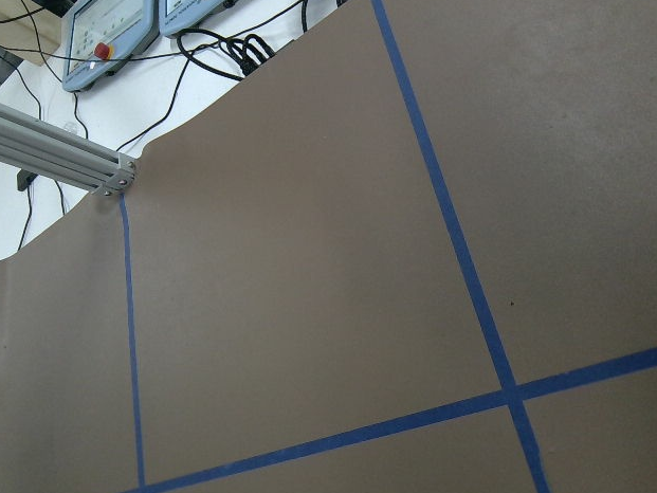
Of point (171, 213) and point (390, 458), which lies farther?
point (171, 213)

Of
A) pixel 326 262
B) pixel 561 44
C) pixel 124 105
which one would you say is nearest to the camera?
pixel 561 44

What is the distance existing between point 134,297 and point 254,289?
0.19 metres

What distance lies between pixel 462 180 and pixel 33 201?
0.98 meters

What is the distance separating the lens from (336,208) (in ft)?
1.45

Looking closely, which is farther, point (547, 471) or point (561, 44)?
point (561, 44)

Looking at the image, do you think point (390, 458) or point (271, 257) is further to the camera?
point (271, 257)

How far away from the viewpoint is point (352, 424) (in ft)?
1.27

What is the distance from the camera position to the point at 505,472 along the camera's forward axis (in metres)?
0.32

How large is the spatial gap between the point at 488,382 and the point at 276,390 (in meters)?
0.19

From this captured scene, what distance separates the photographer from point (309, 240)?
0.45m

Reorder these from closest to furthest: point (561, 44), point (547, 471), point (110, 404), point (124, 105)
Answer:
point (547, 471), point (561, 44), point (110, 404), point (124, 105)

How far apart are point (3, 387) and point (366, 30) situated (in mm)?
707

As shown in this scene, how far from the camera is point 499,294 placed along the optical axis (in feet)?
1.13

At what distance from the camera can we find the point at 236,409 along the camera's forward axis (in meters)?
0.46

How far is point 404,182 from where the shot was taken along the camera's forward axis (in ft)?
1.34

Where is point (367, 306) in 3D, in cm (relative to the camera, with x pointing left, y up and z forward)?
(-3.2, -4.9, 40.2)

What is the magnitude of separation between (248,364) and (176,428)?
0.11 m

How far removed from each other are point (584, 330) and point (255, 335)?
28.0cm

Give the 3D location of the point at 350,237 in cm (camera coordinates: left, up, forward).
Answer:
(-1.9, 0.8, 42.7)

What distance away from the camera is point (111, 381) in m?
0.57

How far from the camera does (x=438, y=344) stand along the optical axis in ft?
1.19

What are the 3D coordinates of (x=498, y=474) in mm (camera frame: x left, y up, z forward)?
(-111, -149, 319)
